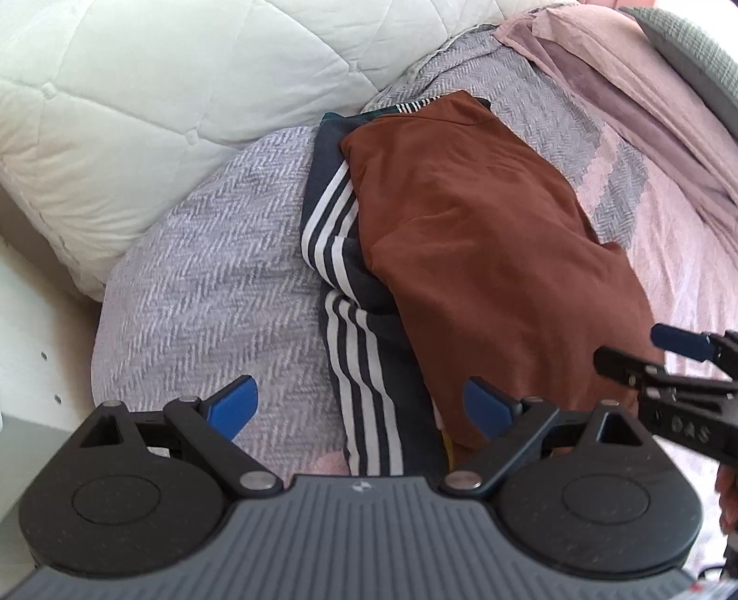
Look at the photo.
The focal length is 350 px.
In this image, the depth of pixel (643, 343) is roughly 211 millimeters.
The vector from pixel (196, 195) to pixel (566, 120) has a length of 529 millimeters.
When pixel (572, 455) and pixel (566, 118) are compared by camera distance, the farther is pixel (566, 118).
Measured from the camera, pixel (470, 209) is 238 millimeters away.
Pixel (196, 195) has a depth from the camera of 315 millimeters.
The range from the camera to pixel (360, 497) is 56 millimeters.
